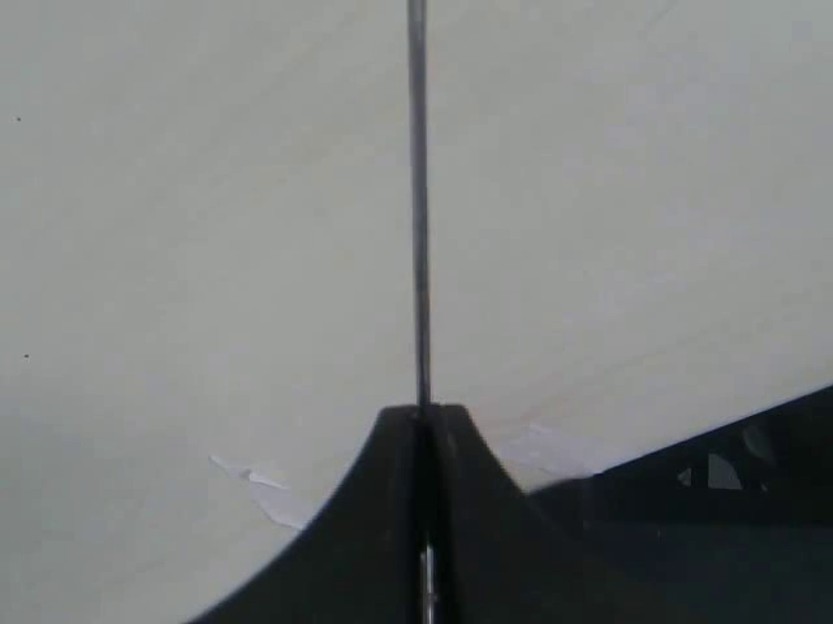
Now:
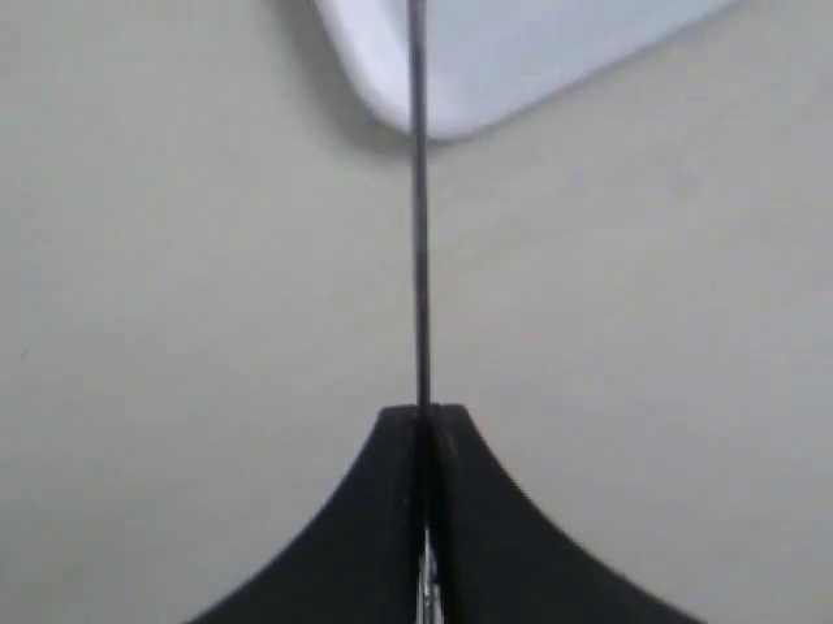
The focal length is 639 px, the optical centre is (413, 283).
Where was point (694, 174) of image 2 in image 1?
out of view
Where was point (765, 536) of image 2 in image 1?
[797, 190]
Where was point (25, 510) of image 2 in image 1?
[62, 280]
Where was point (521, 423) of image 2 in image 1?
[525, 111]
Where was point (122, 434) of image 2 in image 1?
[131, 191]
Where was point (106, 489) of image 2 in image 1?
[130, 248]
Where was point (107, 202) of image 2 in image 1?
out of view
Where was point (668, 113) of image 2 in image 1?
out of view
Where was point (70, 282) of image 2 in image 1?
[37, 36]
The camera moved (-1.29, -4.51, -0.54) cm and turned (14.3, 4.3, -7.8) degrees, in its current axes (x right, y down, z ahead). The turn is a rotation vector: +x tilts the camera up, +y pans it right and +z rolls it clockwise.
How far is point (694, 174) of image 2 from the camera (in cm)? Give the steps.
Match in image 1: out of view, so can't triangulate
Estimated depth ≈ 19.7 cm
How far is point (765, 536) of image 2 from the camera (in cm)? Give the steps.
Match in image 1: (797, 190)
Lens distortion: small
Without the rotation = (797, 190) rotated by (-14.3, -4.3, 7.8) degrees = (734, 398)
Shift in y = 398 - 536 = -138 px
Pixels from centre = 398 - 283 = 115 px
Depth = (focal length * move down - pixels from centre * move ahead) / shift = (639 * (-4.51) - 115 * (-0.54)) / (-138) = (-2881.89 - (-62.1)) / (-138) = -2819.79 / (-138) = 20.4 cm
